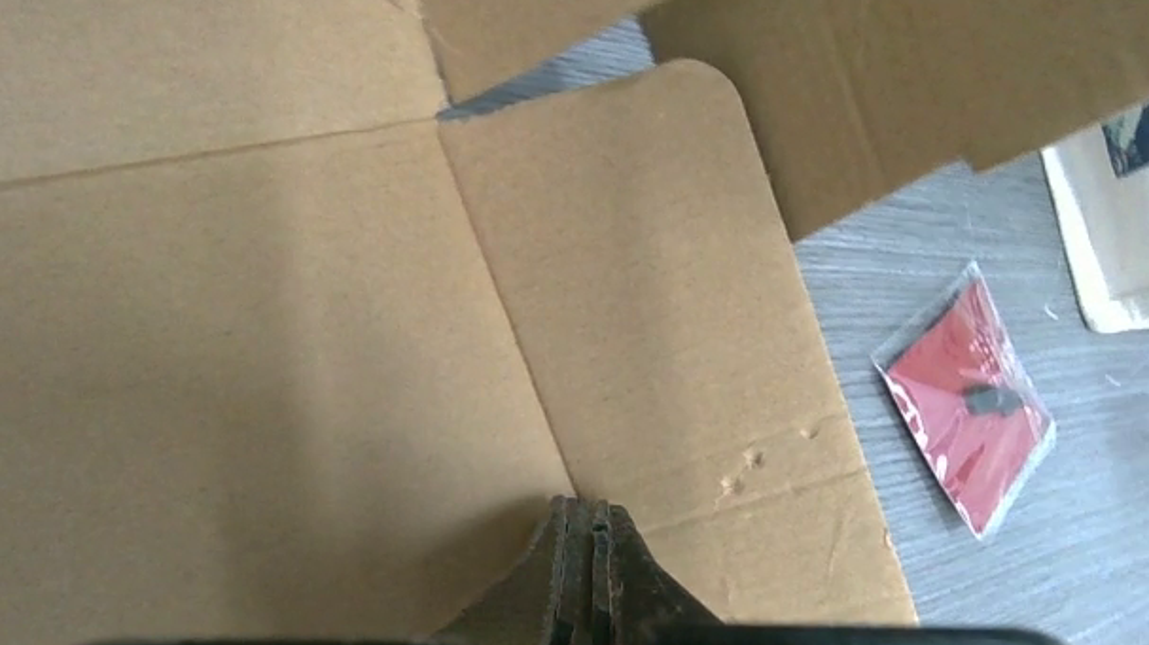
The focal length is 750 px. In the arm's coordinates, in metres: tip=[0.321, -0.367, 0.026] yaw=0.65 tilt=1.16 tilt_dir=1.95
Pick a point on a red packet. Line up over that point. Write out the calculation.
Red packet: pixel (970, 403)
Spot straight below the gripper: (569, 525)
Error right in the image: about 0.140 m
Error up in the image: about 0.044 m
Image right, in the arm's axes = (cos(yaw), sin(yaw)) = (cos(0.65), sin(0.65)) = (0.796, 0.605)
Image up, in the arm's axes = (-sin(yaw), cos(yaw)) = (-0.605, 0.796)
Move = error right * image right + error up * image up = 0.140 * (0.796, 0.605) + 0.044 * (-0.605, 0.796) = (0.085, 0.120) m
Goal = tip + move = (0.321, -0.367) + (0.085, 0.120) = (0.406, -0.247) m
Distance to move = sqrt(0.085^2 + 0.120^2) = 0.147 m
Lined up to begin with (within 0.02 m)? 0.147 >= 0.02, so no
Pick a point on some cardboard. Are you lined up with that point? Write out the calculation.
Cardboard: pixel (322, 328)
Spot straight below the gripper: (569, 525)
Error right in the image: about -0.053 m
Error up in the image: about 0.033 m
Image right, in the arm's axes = (cos(yaw), sin(yaw)) = (cos(0.65), sin(0.65)) = (0.796, 0.605)
Image up, in the arm's axes = (-sin(yaw), cos(yaw)) = (-0.605, 0.796)
Move = error right * image right + error up * image up = -0.053 * (0.796, 0.605) + 0.033 * (-0.605, 0.796) = (-0.062, -0.006) m
Goal = tip + move = (0.321, -0.367) + (-0.062, -0.006) = (0.259, -0.373) m
Distance to move = sqrt((-0.062)^2 + (-0.006)^2) = 0.062 m
Lined up (within 0.02 m)? 0.062 >= 0.02, so no
